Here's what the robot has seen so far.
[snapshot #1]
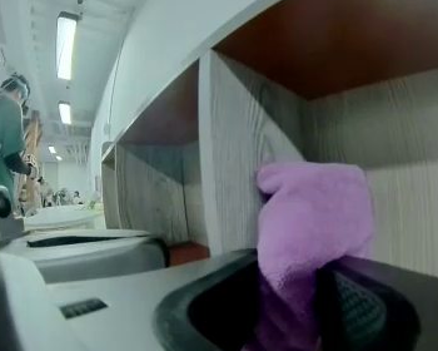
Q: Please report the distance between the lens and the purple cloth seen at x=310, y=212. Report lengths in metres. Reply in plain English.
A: Along the camera's viewing axis, the purple cloth seen at x=310, y=212 is 0.082 metres out.
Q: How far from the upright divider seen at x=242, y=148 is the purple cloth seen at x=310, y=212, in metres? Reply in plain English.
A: The real-world distance between the purple cloth seen at x=310, y=212 and the upright divider seen at x=242, y=148 is approximately 0.058 metres.
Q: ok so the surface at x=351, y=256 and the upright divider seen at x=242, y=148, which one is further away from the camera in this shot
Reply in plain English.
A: Out of the surface at x=351, y=256 and the upright divider seen at x=242, y=148, the one further from the camera is the upright divider seen at x=242, y=148.
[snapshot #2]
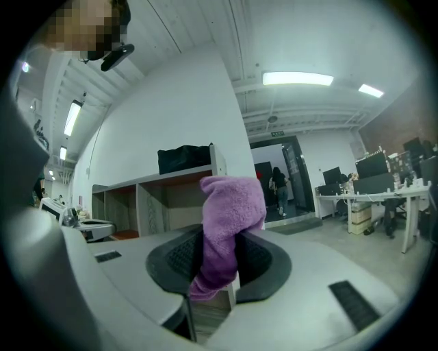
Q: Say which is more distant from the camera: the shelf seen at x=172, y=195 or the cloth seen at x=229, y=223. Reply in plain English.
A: Comparing how far the shelf seen at x=172, y=195 and the cloth seen at x=229, y=223 are from the camera, the farther is the shelf.
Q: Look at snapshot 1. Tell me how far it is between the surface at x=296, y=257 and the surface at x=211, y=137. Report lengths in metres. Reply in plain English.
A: distance from the surface at x=296, y=257 to the surface at x=211, y=137 is roughly 0.075 metres
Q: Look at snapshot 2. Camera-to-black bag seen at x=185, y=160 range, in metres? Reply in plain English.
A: Along the camera's viewing axis, the black bag seen at x=185, y=160 is 0.259 metres out.
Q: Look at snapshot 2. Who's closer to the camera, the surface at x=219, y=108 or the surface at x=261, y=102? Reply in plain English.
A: Out of the surface at x=219, y=108 and the surface at x=261, y=102, closest to the camera is the surface at x=219, y=108.
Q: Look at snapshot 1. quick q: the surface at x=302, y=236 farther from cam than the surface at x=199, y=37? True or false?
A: false
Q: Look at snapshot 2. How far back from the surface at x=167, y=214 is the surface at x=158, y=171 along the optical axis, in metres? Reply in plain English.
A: The surface at x=158, y=171 sits deeper in the scene than the surface at x=167, y=214, by 0.065 metres.
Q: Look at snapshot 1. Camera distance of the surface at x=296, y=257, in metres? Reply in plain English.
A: The surface at x=296, y=257 appears at a camera distance of 0.079 metres.
